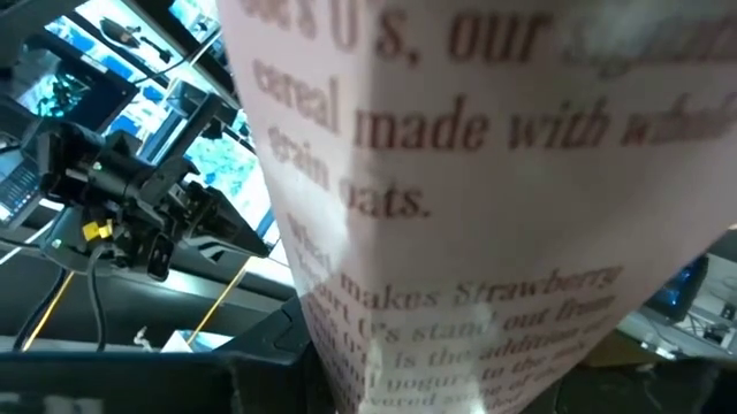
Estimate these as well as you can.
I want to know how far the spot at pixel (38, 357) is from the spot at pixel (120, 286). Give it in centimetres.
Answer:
around 419.6 cm
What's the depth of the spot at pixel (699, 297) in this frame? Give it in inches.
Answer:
around 95.9 in
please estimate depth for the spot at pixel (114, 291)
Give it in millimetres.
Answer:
around 3437 mm
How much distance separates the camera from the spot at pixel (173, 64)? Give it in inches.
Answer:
around 38.3 in
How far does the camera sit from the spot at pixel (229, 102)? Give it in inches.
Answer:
around 45.9 in
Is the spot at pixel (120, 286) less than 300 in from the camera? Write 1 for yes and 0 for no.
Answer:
1
